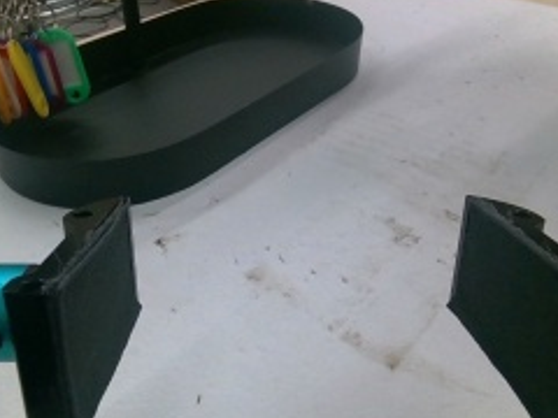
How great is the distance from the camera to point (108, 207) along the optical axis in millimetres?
98

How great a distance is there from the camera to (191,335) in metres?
0.199

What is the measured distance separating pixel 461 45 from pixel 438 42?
1.9cm

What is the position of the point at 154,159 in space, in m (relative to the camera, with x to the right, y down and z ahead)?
(-0.063, -0.025, 0.253)

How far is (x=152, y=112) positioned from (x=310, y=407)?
0.236 metres

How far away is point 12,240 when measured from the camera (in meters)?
0.241

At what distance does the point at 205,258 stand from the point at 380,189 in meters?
0.105

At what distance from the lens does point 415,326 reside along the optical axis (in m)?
0.205

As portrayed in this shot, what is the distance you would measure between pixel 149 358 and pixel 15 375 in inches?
1.99

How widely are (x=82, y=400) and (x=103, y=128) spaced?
0.896ft

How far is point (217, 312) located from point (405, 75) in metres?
0.266

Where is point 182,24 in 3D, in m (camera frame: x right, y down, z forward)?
(-0.081, -0.155, 0.425)

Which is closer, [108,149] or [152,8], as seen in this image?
[108,149]

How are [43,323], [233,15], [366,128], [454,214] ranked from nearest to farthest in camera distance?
1. [43,323]
2. [454,214]
3. [366,128]
4. [233,15]

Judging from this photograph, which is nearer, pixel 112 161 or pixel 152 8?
pixel 112 161

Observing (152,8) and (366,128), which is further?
(152,8)

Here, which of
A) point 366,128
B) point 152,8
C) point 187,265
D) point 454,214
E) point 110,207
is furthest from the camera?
point 152,8

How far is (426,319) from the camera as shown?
0.681 feet

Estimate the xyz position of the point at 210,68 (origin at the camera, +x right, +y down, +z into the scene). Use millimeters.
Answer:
(-55, -111, 401)

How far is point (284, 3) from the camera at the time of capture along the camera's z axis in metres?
0.448

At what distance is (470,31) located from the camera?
18.48 inches

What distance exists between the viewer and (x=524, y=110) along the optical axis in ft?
1.150

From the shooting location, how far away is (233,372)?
18.6 centimetres
